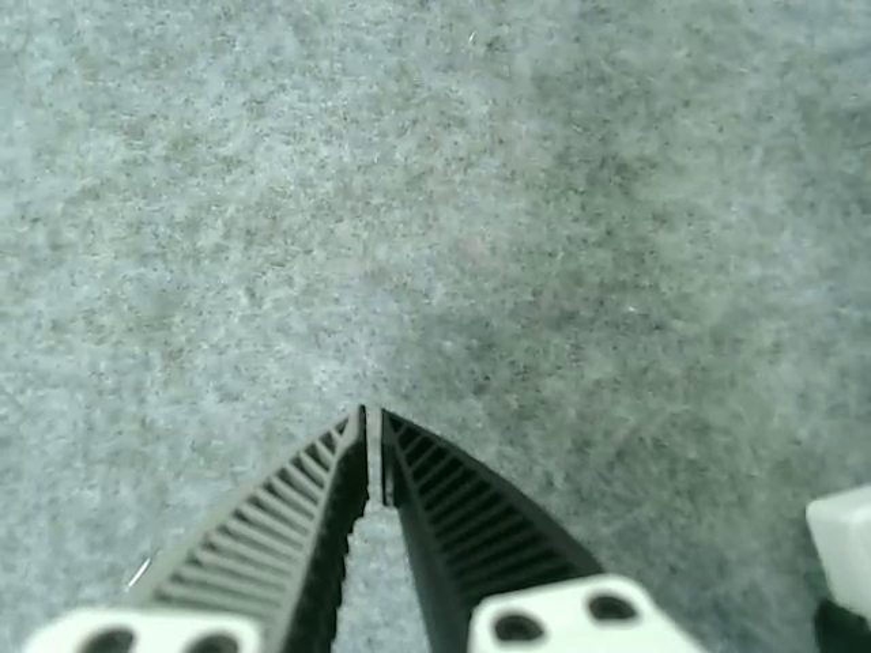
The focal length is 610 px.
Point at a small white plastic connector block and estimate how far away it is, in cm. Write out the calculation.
Position in the image: (839, 517)
Endpoints: (839, 494), (839, 603)
Apparent size = 603 - 494 = 109 px
Real size: about 2.6 cm
Depth = focal length * real size / apparent size = 610 * 2.6 / 109 = 14.6 cm
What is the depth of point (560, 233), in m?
0.170
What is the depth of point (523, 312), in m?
0.167
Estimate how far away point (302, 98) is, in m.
0.179
